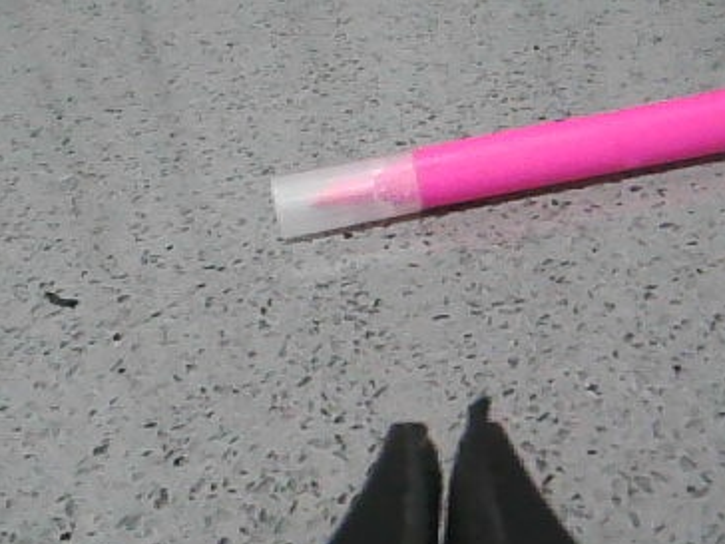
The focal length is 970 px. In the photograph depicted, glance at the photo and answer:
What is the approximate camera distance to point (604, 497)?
0.162 meters

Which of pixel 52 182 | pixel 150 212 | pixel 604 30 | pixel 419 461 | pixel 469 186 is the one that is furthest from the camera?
pixel 604 30

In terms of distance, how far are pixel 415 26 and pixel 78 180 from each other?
122mm

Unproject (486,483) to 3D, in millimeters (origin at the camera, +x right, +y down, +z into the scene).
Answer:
(12, 20, 92)

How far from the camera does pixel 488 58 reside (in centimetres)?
29.9

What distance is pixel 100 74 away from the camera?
33.5cm

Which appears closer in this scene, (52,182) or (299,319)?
(299,319)

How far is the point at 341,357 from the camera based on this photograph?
0.200 meters

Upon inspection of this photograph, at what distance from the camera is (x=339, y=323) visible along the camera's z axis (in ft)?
0.685

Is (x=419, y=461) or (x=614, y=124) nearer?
(x=419, y=461)

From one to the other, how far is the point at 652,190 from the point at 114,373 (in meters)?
0.128

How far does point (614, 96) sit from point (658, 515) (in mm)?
144

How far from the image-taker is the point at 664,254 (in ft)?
0.684

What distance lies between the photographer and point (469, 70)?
295 millimetres

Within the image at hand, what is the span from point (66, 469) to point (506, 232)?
4.13 inches

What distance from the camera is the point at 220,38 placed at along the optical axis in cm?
34.5

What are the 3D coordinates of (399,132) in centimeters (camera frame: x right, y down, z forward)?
(1.0, -3.9, 27.1)

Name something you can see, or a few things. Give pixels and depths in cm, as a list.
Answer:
- pen (536, 156): 23.0 cm
